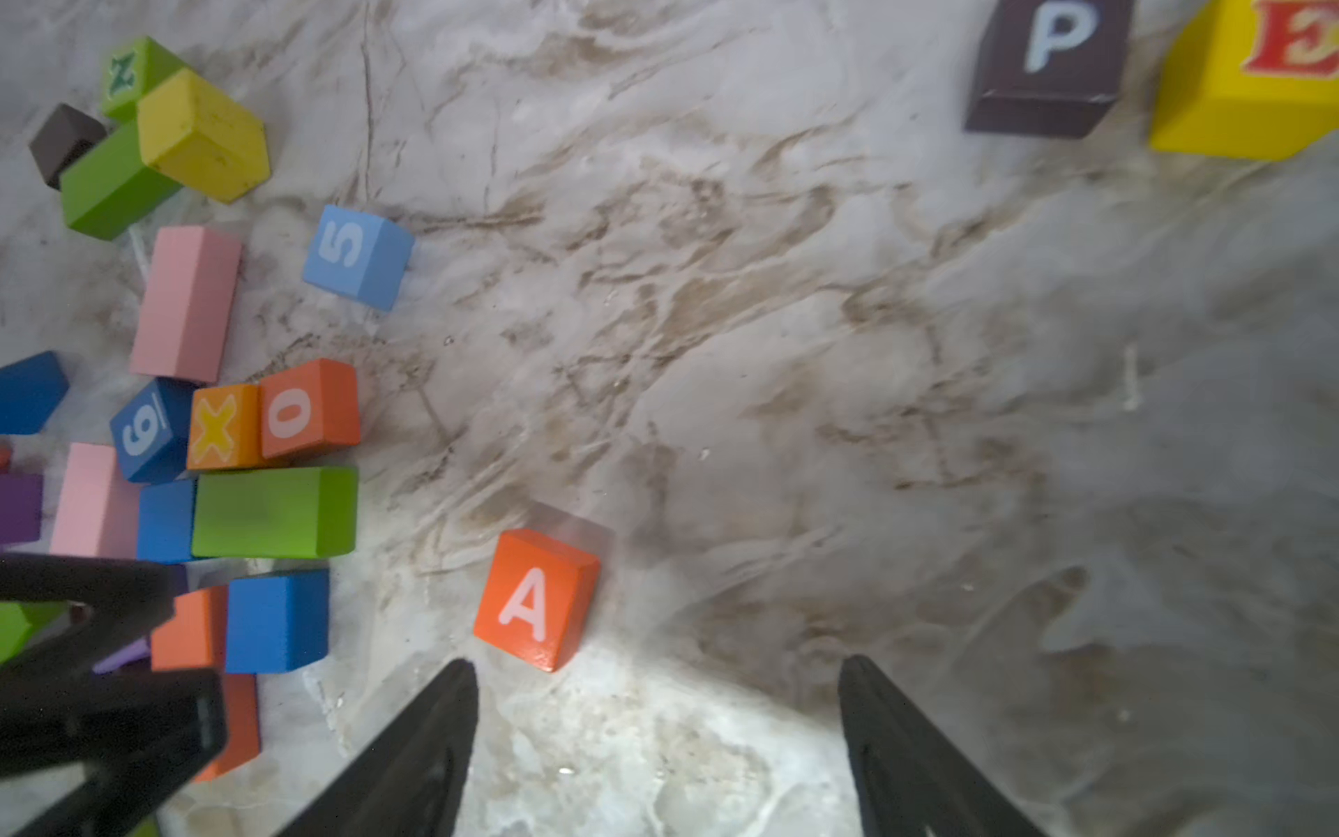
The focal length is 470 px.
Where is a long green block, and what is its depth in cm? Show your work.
Position in the image: (281, 513)
Opposite edges: (195, 512), (356, 512)
Span in pixels = 356 − 195 = 161 px
Actual span ≈ 6.1 cm
Depth = focal length × actual span / span in pixels = 470 × 6.1 / 161 = 17.8 cm
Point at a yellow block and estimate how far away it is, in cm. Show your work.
Position in the image: (202, 137)
Opposite edges: (176, 180), (231, 100)
Span in pixels = √((231 − 176)² + (180 − 100)²) = 97 px
Actual span ≈ 3.8 cm
Depth = focal length × actual span / span in pixels = 470 × 3.8 / 97 = 18.4 cm
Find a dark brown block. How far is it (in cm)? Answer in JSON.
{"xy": [1053, 44], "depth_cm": 11.9}
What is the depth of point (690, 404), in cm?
14.7
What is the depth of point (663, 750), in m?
0.137
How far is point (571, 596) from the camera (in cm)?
13.5
